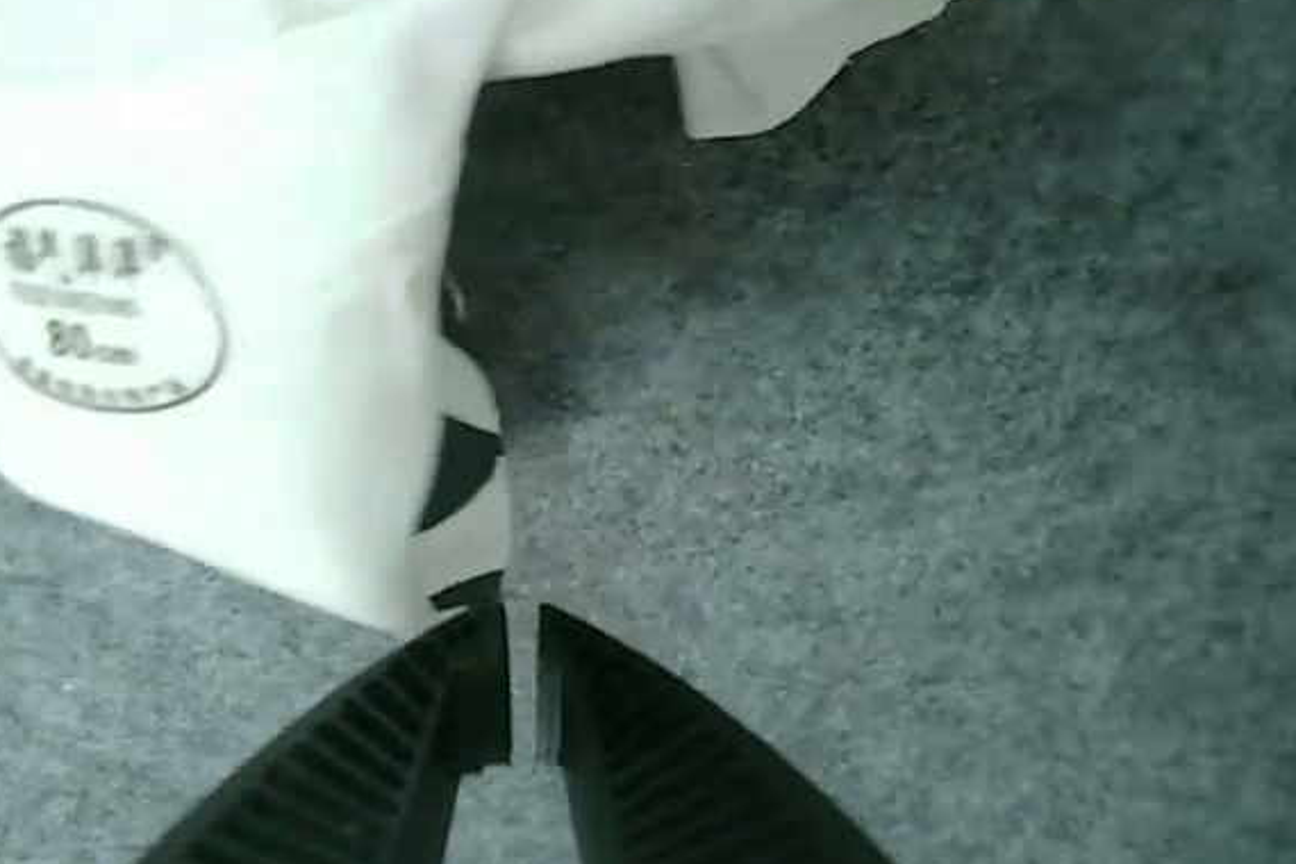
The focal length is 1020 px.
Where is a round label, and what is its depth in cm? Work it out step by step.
Location: (101, 310)
Edges: (100, 205), (100, 410)
Apparent size = 410 - 205 = 205 px
Actual size: about 2.1 cm
Distance = focal length * actual size / apparent size = 1020 * 2.1 / 205 = 10.4 cm
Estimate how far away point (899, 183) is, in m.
0.168
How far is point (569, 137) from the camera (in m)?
0.165
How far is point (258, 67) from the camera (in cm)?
9.4
